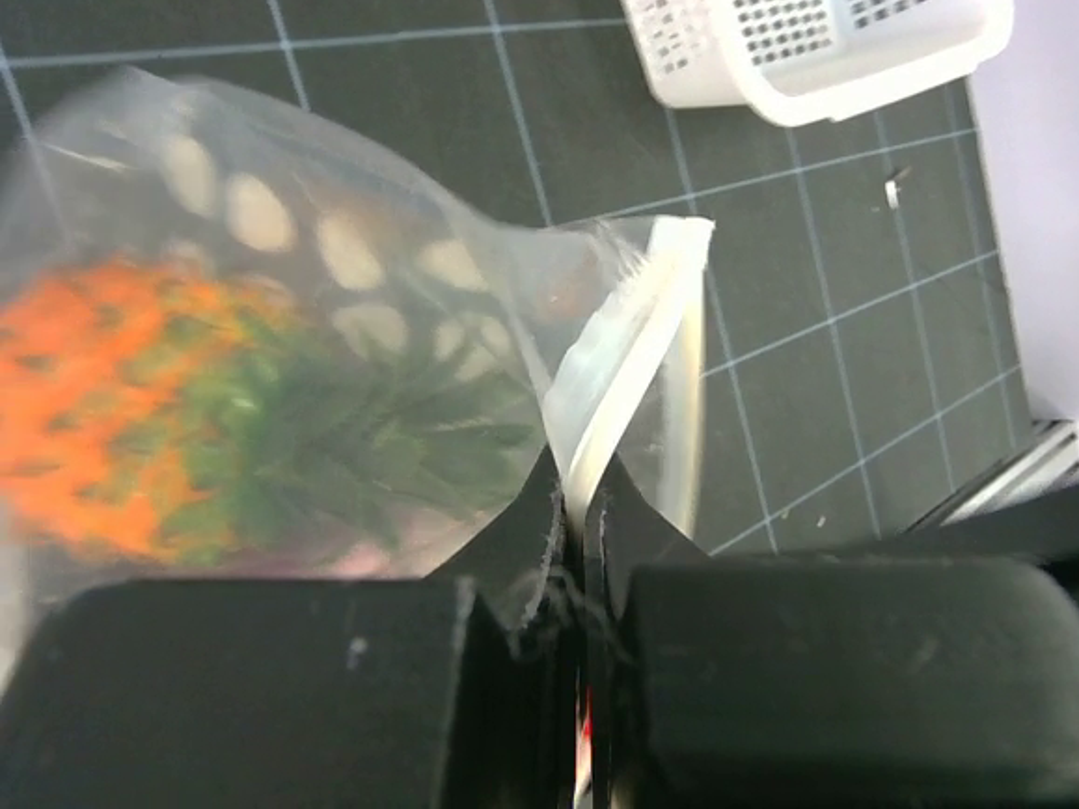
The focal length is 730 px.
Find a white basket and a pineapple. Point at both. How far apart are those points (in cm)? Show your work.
White basket: at (805, 17), depth ≈ 51.1 cm
Pineapple: at (192, 425), depth ≈ 29.9 cm
Offset in the image plane ≈ 41.3 cm
Depth offset = 51.1 − 29.9 = 21.2 cm
Total distance = √(offset in the image plane² + depth offset²) = √(41.3² + 21.2²) = 46.4 cm
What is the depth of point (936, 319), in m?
0.597
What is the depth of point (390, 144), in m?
0.350
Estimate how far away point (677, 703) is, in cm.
3.1
